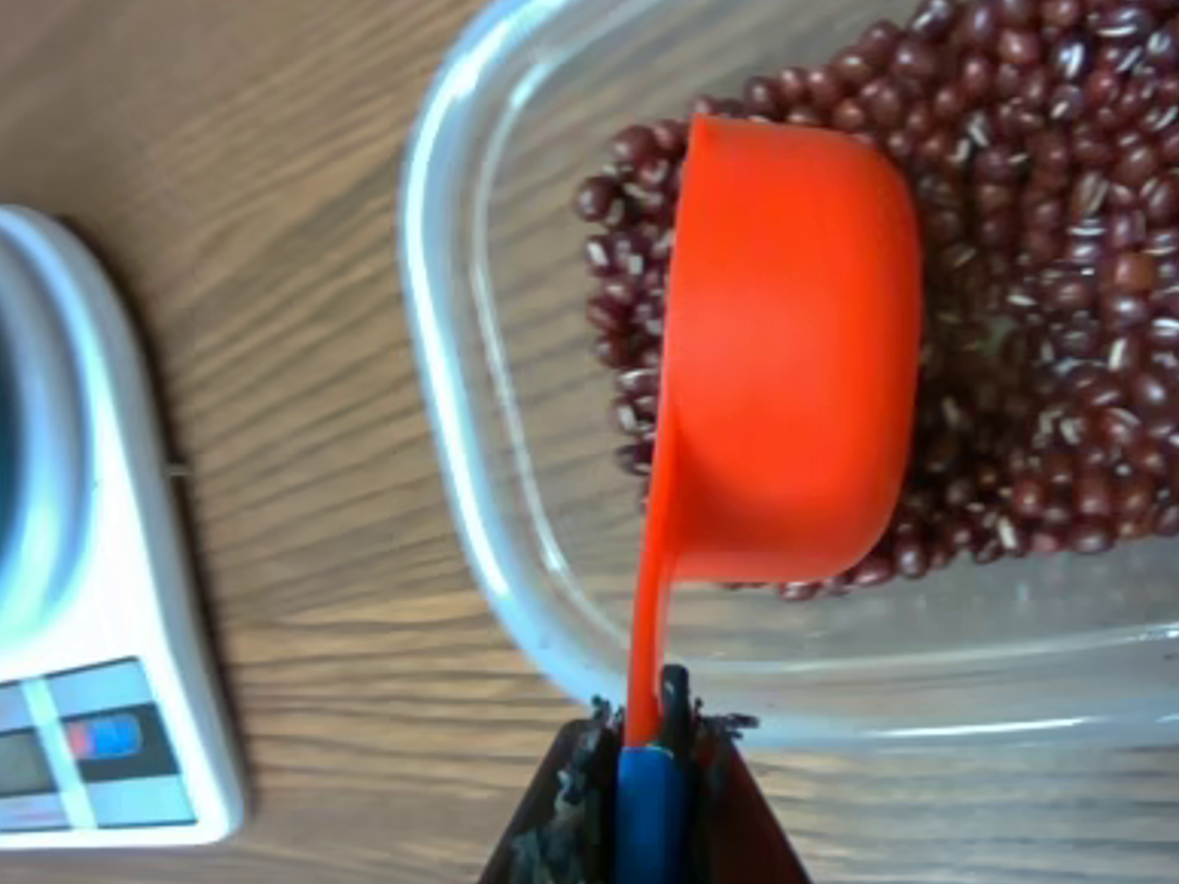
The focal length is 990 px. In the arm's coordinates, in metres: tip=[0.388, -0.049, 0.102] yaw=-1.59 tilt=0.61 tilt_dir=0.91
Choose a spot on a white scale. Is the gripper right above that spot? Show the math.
White scale: at (77, 711)
Spot straight below the gripper: (914, 587)
Offset right in the image ≈ -0.278 m
Offset up in the image ≈ -0.082 m
Image right, in the arm's axes = (cos(yaw), sin(yaw)) = (cos(-1.59), sin(-1.59)) = (-0.019, -1.000)
Image up, in the arm's axes = (-sin(yaw), cos(yaw)) = (1.000, -0.019)
Move = offset right * image right + offset up * image up = -0.278 * (-0.019, -1.000) + (-0.082) * (1.000, -0.019) = (-0.077, 0.280) m
New position = tip + move = (0.388, -0.049) + (-0.077, 0.280) = (0.311, 0.231) m
Distance to move = sqrt((-0.077)^2 + 0.280^2) = 0.290 m
Lined up (within 0.02 m)? 0.290 >= 0.02, so no
